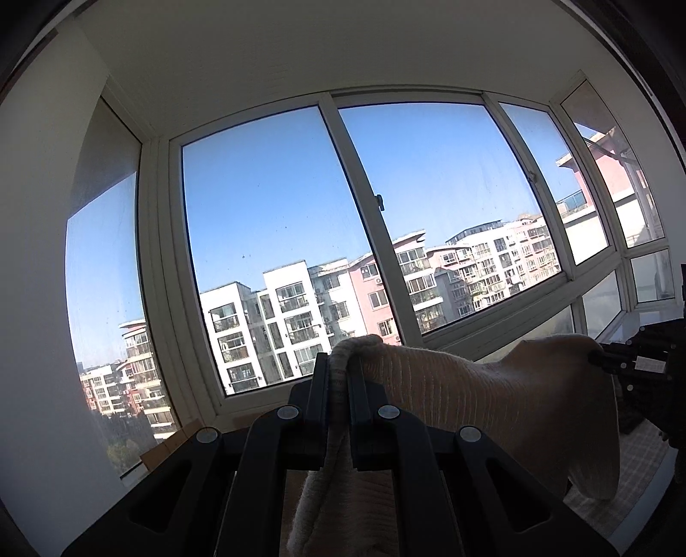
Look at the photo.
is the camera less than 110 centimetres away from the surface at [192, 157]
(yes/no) yes
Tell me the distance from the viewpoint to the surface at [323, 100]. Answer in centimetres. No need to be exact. It's about 87 centimetres away.
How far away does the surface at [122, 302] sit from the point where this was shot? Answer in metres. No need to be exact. It's 0.55 metres away.
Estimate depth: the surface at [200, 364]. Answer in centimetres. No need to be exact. The camera is 71 centimetres from the surface at [200, 364].
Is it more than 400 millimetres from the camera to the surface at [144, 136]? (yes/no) yes
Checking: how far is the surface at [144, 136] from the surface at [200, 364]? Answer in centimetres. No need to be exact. Just about 90 centimetres.
